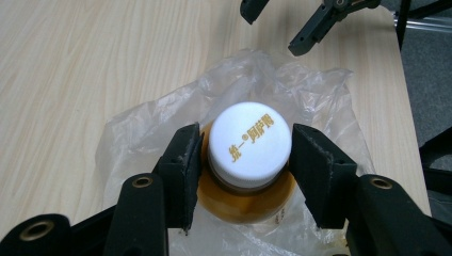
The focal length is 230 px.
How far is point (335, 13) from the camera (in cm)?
18.2
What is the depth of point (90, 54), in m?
0.301
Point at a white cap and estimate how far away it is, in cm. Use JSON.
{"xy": [249, 139], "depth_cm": 8.0}
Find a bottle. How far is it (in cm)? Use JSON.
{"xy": [246, 181], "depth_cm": 7.8}
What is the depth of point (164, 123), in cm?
21.5
